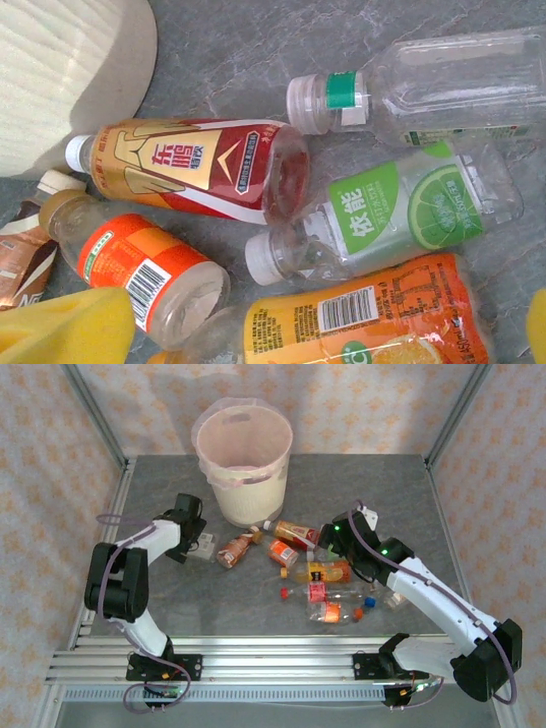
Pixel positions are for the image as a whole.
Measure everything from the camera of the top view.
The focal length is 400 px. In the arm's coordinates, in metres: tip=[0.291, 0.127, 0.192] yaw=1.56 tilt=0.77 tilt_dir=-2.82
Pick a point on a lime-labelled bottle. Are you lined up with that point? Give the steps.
Lime-labelled bottle: at (396, 217)
Where the gripper would land if lowered straight down: (400, 283)
Error right in the image ≈ 0.000 m
Error up in the image ≈ 0.035 m
Image right, in the arm's axes = (cos(yaw), sin(yaw)) = (cos(1.56), sin(1.56)) = (0.011, 1.000)
Image up, in the arm's axes = (-sin(yaw), cos(yaw)) = (-1.000, 0.011)
Move = error right · image right + error up · image up = 0.000 · (0.011, 1.000) + 0.035 · (-1.000, 0.011) = (-0.035, 0.000) m
New position = tip + move = (0.291, 0.127) + (-0.035, 0.000) = (0.256, 0.127) m
Distance to move = √((-0.035)² + 0.000²) = 0.035 m
Lined up (within 0.02 m)? 0.035 ≥ 0.02, so no
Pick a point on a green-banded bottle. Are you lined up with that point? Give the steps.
Green-banded bottle: at (447, 85)
Where the gripper would land if lowered straight down: (400, 283)
Error right in the image ≈ 0.032 m
Error up in the image ≈ 0.107 m
Image right, in the arm's axes = (cos(yaw), sin(yaw)) = (cos(1.56), sin(1.56)) = (0.011, 1.000)
Image up, in the arm's axes = (-sin(yaw), cos(yaw)) = (-1.000, 0.011)
Move = error right · image right + error up · image up = 0.032 · (0.011, 1.000) + 0.107 · (-1.000, 0.011) = (-0.107, 0.033) m
New position = tip + move = (0.291, 0.127) + (-0.107, 0.033) = (0.184, 0.160) m
Distance to move = √((-0.107)² + 0.033²) = 0.112 m
Lined up (within 0.02 m)? 0.112 ≥ 0.02, so no
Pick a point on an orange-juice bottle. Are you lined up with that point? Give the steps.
Orange-juice bottle: at (356, 334)
Where the gripper would land if lowered straight down: (400, 283)
Error right in the image ≈ -0.023 m
Error up in the image ≈ -0.024 m
Image right, in the arm's axes = (cos(yaw), sin(yaw)) = (cos(1.56), sin(1.56)) = (0.011, 1.000)
Image up, in the arm's axes = (-sin(yaw), cos(yaw)) = (-1.000, 0.011)
Move = error right · image right + error up · image up = -0.023 · (0.011, 1.000) + (-0.024) · (-1.000, 0.011) = (0.024, -0.023) m
New position = tip + move = (0.291, 0.127) + (0.024, -0.023) = (0.315, 0.104) m
Distance to move = √(0.024² + (-0.023)²) = 0.033 m
Lined up (within 0.02 m)? 0.033 ≥ 0.02, so no
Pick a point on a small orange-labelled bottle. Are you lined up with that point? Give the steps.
Small orange-labelled bottle: at (142, 267)
Where the gripper would land if lowered straight down: (400, 283)
Error right in the image ≈ -0.152 m
Error up in the image ≈ 0.007 m
Image right, in the arm's axes = (cos(yaw), sin(yaw)) = (cos(1.56), sin(1.56)) = (0.011, 1.000)
Image up, in the arm's axes = (-sin(yaw), cos(yaw)) = (-1.000, 0.011)
Move = error right · image right + error up · image up = -0.152 · (0.011, 1.000) + 0.007 · (-1.000, 0.011) = (-0.009, -0.152) m
New position = tip + move = (0.291, 0.127) + (-0.009, -0.152) = (0.282, -0.025) m
Distance to move = √((-0.009)² + (-0.152)²) = 0.152 m
Lined up (within 0.02 m)? 0.152 ≥ 0.02, so no
